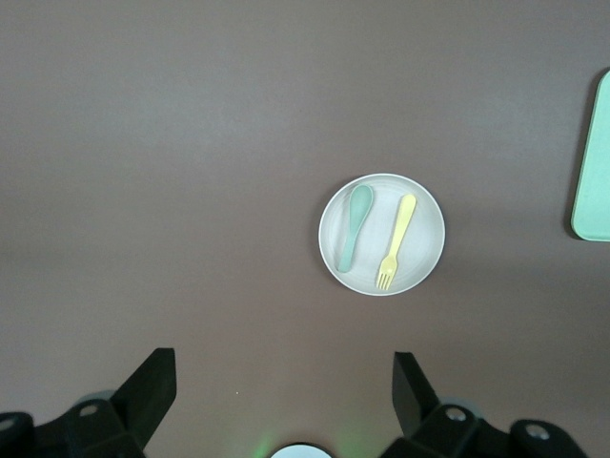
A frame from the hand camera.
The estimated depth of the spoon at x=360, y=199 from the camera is 0.586 meters.
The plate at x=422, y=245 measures 0.203 meters across.
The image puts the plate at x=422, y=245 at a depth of 0.605 meters.
